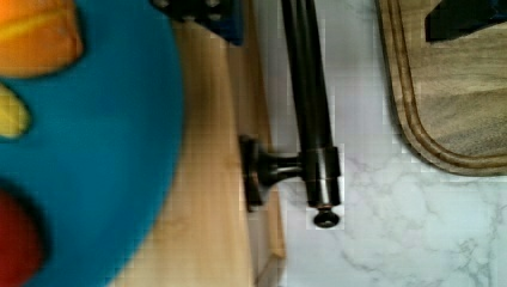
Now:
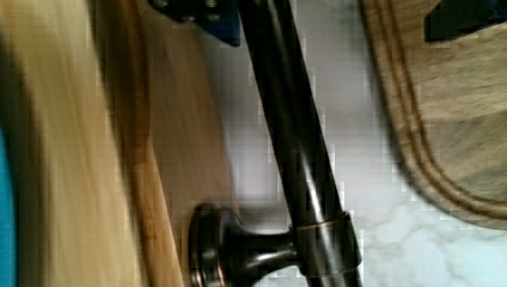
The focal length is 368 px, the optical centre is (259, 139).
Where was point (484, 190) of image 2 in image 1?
[455, 147]
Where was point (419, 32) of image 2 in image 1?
[419, 32]
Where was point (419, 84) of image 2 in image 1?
[414, 68]
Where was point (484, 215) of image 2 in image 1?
[453, 164]
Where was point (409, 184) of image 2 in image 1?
[402, 142]
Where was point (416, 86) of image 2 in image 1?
[412, 70]
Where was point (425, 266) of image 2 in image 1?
[408, 202]
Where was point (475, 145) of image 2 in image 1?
[451, 115]
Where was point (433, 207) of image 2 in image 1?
[419, 160]
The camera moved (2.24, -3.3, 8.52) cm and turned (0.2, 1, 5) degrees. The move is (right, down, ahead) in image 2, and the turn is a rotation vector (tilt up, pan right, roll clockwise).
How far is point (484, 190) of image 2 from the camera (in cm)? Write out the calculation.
Match in image 1: (455, 147)
Lens distortion: small
Without the rotation = (455, 147) rotated by (-0.2, -1, -5) degrees = (447, 132)
Parallax in y = 132 - 190 = -58 px
Pixels from centre = 132 - 139 = -7 px
Depth = (focal length * move down - pixels from centre * move ahead) / parallax = (368 * (-3.3) - (-7) * 8.52) / (-58) = (-1214.4 - (-59.64)) / (-58) = -1154.76 / (-58) = 19.9 cm
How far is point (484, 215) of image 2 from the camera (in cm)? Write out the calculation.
Match in image 1: (453, 164)
Lens distortion: small
Without the rotation = (453, 164) rotated by (-0.2, -1, -5) degrees = (446, 148)
Parallax in y = 148 - 215 = -67 px
Pixels from centre = 148 - 139 = 9 px
Depth = (focal length * move down - pixels from centre * move ahead) / parallax = (368 * (-3.3) - 9 * 8.52) / (-67) = (-1214.4 - 76.68) / (-67) = -1291.08 / (-67) = 19.3 cm
